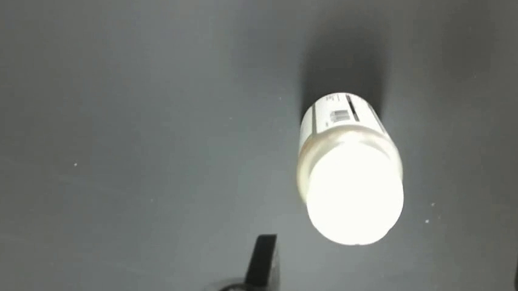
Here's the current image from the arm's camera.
Is the white cap's width bigger than 20 millimeters? Answer yes or no. -> yes
How far does the white cap lie from the point of view of this shot? A rough figure will do. -> Roughly 183 millimeters.
Say the depth of the bottle. A rough figure will do. -> I'd say 179 millimeters.
